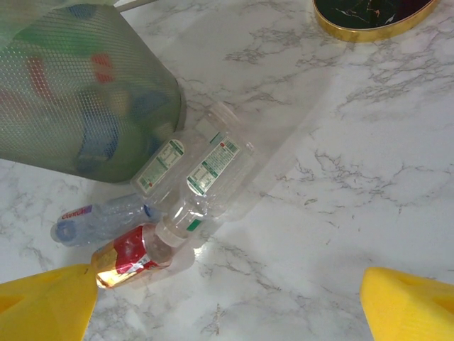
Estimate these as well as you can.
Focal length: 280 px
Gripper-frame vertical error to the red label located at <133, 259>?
down: 6.4 inches
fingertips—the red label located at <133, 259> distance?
about 10.8 inches
